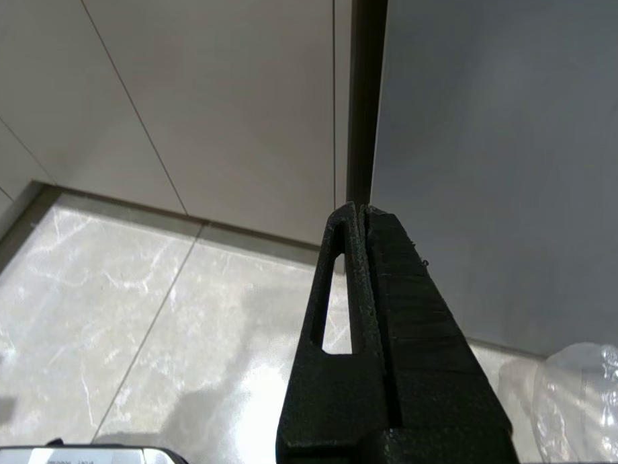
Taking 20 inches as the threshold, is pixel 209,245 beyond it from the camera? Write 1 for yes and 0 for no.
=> 1
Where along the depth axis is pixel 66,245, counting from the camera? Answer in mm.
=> ~1021 millimeters.
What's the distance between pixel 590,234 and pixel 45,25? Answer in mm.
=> ~745 millimeters.
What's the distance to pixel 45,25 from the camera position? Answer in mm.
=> ~598 millimeters.
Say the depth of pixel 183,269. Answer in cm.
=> ~97.5 centimeters.
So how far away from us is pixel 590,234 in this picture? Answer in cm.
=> ~47.6 centimeters.
